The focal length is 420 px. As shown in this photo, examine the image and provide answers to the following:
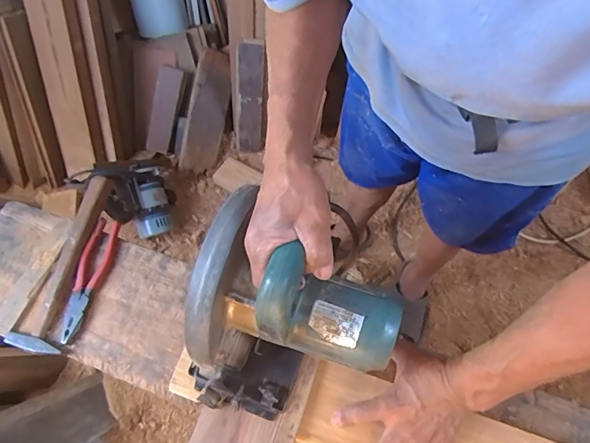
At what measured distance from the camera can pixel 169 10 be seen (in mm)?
1324

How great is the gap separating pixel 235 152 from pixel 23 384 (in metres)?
0.88

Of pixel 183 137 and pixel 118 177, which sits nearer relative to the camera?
pixel 118 177

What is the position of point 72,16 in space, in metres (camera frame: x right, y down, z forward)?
(-0.585, -0.538, 1.090)

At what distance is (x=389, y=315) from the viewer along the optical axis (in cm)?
44.2

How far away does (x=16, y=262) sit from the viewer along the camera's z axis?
643 mm

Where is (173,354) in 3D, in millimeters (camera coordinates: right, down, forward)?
(-169, 186, 583)

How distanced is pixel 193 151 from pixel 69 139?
14.44 inches

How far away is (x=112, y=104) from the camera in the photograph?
4.043 ft

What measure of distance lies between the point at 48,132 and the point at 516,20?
4.506 feet

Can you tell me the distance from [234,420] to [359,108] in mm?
517

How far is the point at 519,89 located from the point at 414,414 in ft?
1.14

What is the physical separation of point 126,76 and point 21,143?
0.39 metres

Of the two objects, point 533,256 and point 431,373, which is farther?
point 533,256

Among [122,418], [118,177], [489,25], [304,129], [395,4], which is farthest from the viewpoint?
[118,177]

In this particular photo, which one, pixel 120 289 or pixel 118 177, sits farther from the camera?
pixel 118 177

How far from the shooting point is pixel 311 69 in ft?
1.38

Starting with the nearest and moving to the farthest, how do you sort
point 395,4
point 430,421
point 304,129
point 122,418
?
1. point 395,4
2. point 304,129
3. point 430,421
4. point 122,418

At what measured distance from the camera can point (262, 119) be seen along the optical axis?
1.33m

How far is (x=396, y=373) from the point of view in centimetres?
50.4

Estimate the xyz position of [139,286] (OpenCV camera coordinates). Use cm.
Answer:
(-23.4, 9.7, 62.5)

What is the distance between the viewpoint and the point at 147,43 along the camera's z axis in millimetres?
1291

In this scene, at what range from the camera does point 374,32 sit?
607mm
